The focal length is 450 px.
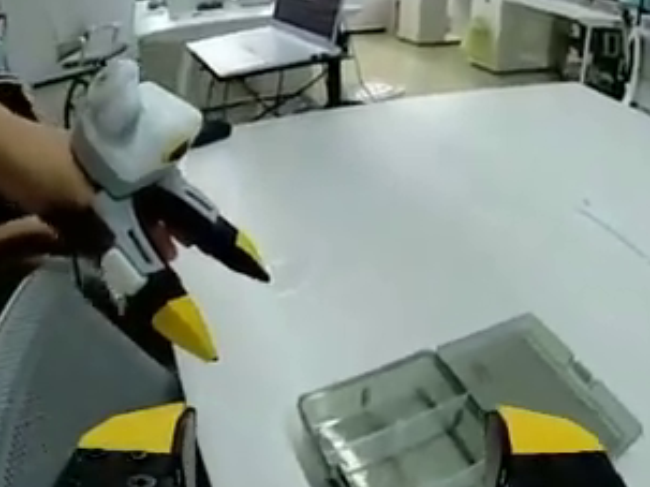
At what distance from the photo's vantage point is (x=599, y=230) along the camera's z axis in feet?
1.810

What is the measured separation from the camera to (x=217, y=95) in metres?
2.295

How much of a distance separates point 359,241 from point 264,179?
20.7cm

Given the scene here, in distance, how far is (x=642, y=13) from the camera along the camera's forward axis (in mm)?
2779

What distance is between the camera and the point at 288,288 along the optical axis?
48.0 centimetres

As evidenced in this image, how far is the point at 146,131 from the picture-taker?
265 mm

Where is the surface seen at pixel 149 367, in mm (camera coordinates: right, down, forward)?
(-148, 108, 354)

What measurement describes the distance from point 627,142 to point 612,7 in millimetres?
3720

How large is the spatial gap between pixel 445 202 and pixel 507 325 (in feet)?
0.858

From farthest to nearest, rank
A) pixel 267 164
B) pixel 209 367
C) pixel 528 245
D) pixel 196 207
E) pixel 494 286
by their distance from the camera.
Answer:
1. pixel 267 164
2. pixel 528 245
3. pixel 494 286
4. pixel 209 367
5. pixel 196 207

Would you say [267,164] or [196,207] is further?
[267,164]

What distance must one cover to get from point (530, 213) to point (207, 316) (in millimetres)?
449

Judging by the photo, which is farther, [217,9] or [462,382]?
[217,9]

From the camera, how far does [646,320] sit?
41.2 centimetres

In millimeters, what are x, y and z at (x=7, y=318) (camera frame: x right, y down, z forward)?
(-198, 51, 230)

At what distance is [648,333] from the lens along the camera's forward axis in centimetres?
39.7

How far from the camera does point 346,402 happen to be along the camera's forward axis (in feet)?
1.107

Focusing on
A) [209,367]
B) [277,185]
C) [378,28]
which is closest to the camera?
[209,367]

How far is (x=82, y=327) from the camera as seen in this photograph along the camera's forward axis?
0.957ft

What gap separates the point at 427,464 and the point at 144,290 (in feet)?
0.795

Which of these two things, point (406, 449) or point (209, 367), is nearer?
point (406, 449)

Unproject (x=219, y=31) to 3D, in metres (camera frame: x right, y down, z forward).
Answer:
(-0.552, -1.103, 2.136)

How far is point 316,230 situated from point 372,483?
0.331m
